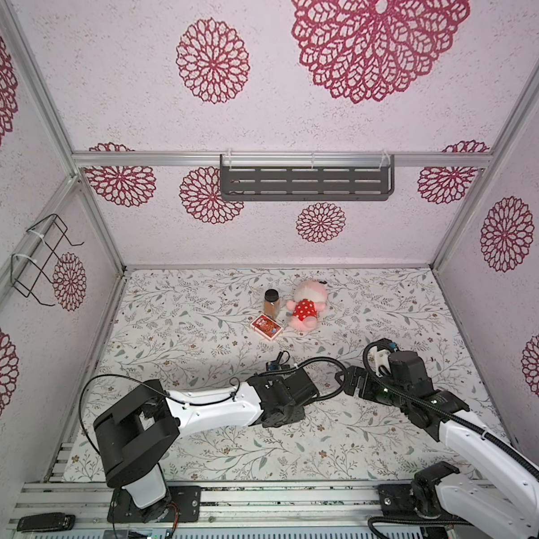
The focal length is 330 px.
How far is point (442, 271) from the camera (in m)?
1.257
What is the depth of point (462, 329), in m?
1.123
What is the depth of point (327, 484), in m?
0.784
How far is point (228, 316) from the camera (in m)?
1.096
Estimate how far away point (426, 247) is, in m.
1.231
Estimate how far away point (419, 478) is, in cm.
68.6
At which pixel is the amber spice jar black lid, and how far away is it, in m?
(271, 301), 1.026 m
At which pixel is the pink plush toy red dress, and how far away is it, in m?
(310, 297), 1.066 m
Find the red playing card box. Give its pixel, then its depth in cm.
(269, 329), 104.6 cm
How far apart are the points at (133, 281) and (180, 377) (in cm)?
44.2
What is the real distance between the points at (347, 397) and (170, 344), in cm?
54.5
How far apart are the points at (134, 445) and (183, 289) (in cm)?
76.9
